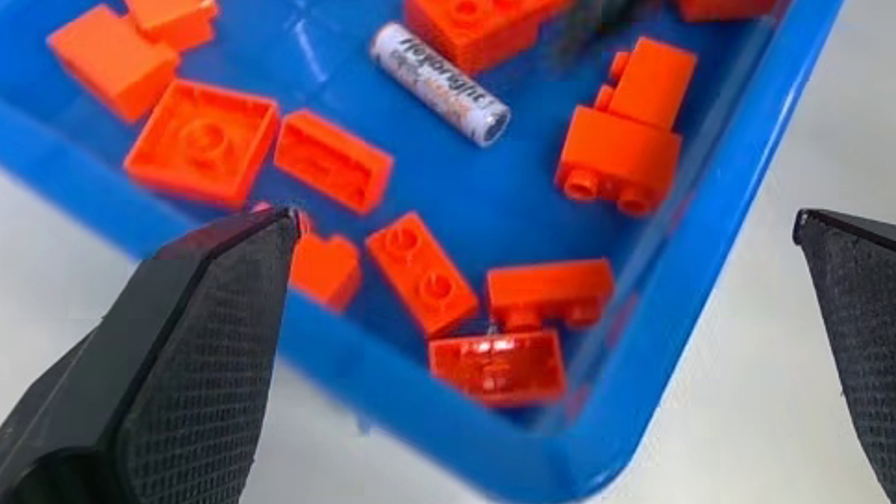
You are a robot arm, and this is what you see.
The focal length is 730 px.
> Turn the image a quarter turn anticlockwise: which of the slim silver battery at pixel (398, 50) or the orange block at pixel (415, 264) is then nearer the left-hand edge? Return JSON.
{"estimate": "the slim silver battery"}
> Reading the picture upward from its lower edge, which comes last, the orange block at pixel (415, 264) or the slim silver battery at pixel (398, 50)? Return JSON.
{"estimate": "the slim silver battery"}
